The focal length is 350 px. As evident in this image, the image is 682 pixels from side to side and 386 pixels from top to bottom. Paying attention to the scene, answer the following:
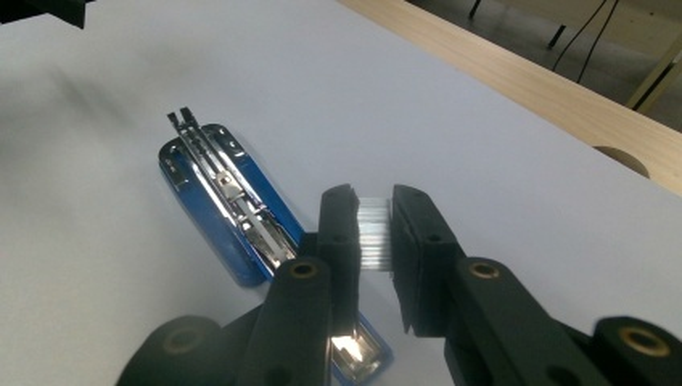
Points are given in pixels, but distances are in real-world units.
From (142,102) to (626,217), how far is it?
387 mm

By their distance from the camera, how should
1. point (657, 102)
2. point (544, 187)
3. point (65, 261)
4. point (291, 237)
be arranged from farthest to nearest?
point (657, 102) > point (544, 187) > point (65, 261) > point (291, 237)

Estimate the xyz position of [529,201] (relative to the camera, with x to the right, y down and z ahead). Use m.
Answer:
(0.129, 0.006, 0.237)

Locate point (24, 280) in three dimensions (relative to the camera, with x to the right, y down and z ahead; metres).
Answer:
(-0.189, 0.053, 0.208)

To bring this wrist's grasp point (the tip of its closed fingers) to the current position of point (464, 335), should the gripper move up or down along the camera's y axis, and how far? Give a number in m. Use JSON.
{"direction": "down", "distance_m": 0.020}

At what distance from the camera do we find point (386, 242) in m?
0.093

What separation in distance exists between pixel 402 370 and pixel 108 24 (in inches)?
18.43

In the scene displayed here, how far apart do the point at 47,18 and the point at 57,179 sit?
28.2 cm

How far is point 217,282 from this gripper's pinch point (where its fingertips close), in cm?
13.2

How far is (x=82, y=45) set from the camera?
37.1cm

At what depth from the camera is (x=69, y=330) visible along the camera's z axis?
190 mm

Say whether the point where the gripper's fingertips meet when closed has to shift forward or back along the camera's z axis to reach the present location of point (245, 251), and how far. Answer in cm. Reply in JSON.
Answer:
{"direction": "forward", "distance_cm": 9.0}

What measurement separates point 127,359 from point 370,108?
0.791 ft

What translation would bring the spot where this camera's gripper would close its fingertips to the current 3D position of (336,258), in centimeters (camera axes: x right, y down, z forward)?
(-1.0, 0.7, -3.8)

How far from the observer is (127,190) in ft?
0.817

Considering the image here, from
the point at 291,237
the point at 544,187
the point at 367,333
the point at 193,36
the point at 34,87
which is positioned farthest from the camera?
the point at 193,36

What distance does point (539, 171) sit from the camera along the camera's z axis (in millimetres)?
254

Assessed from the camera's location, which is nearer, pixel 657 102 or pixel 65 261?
pixel 65 261

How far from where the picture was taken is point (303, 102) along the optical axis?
30.7 cm

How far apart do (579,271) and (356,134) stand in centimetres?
17.6

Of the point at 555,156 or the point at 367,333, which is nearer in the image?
the point at 367,333

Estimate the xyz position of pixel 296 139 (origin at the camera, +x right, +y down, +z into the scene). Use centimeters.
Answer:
(-3.5, -4.2, 27.9)

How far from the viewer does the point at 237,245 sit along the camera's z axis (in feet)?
0.674

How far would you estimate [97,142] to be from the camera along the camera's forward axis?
0.280 m

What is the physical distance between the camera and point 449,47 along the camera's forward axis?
1.300ft

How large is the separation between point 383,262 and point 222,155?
0.180 metres

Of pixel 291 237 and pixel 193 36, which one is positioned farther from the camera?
pixel 193 36
